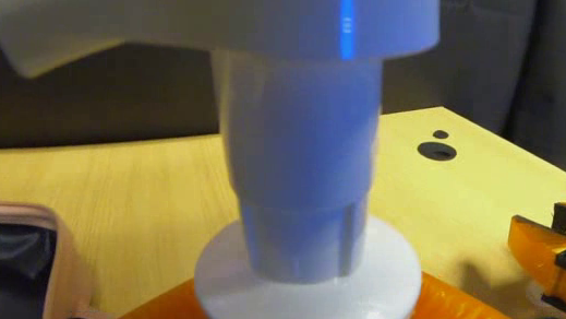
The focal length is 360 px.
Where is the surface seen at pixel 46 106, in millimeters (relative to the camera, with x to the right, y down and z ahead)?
(-290, -57, 351)

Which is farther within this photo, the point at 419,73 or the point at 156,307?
the point at 419,73

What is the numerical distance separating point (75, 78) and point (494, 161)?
1.793 ft

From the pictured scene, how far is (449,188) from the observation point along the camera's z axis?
371 millimetres

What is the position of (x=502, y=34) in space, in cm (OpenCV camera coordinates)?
(40.9, -25.0, 51.6)

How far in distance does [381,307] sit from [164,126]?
40.2 cm

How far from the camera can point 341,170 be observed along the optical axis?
5.7 centimetres

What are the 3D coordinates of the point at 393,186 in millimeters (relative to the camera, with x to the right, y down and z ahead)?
(122, 37, 377)

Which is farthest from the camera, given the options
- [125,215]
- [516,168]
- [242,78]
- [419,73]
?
[419,73]

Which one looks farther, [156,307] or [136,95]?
[136,95]

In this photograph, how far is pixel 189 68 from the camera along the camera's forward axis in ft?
1.256

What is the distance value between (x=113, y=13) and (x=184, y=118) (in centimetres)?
40.3

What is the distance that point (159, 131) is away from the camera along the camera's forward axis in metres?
0.427

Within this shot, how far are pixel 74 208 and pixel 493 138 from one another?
1.881 ft

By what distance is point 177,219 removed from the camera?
326 millimetres

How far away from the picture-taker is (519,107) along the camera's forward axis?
0.643 meters

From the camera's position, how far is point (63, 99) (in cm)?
35.3

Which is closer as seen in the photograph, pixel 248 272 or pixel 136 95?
pixel 248 272

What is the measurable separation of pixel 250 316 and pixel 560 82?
79.0 centimetres

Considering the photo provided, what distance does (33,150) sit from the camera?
39.0 cm

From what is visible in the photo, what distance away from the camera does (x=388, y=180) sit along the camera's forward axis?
1.261 ft

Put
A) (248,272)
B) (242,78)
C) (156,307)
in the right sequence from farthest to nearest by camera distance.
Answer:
1. (156,307)
2. (248,272)
3. (242,78)

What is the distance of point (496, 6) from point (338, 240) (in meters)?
0.630
